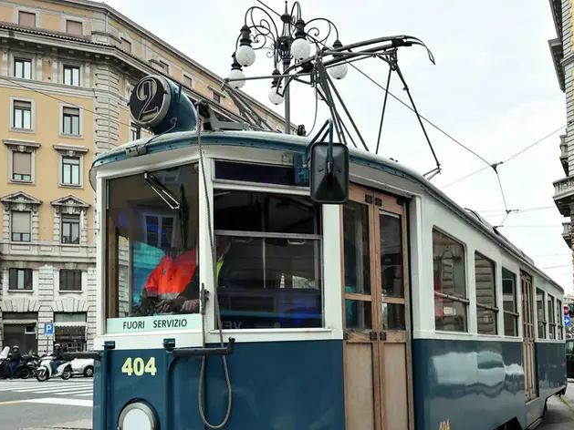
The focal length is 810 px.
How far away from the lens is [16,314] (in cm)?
4027

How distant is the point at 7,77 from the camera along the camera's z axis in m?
40.3

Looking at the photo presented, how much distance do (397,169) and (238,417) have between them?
2021mm

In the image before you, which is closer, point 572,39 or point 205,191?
point 205,191

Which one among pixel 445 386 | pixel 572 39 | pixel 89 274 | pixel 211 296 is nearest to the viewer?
pixel 211 296

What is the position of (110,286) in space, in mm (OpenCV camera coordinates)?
(-1050, 427, 4820)

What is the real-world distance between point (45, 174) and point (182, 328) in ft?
128

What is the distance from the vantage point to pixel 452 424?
19.4 ft

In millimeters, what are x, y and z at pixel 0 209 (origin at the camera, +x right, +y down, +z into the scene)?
(-14267, -250, 40242)

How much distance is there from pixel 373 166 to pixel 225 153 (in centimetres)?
113

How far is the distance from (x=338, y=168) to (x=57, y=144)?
128 ft

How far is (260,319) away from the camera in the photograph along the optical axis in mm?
4398

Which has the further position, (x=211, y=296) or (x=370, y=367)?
(x=370, y=367)

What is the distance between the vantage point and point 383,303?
519 cm

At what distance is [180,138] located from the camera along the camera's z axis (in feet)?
14.6

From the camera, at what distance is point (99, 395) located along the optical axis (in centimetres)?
457

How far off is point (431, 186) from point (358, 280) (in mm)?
1263

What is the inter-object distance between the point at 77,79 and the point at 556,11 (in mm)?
24189

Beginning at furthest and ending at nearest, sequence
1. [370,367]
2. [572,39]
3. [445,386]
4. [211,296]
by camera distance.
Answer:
[572,39] > [445,386] > [370,367] > [211,296]

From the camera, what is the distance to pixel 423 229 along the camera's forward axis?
563 cm

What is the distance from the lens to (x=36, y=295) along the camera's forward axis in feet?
134

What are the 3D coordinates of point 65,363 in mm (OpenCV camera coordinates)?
(-7342, 4940, 26761)

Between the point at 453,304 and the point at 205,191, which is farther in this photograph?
the point at 453,304
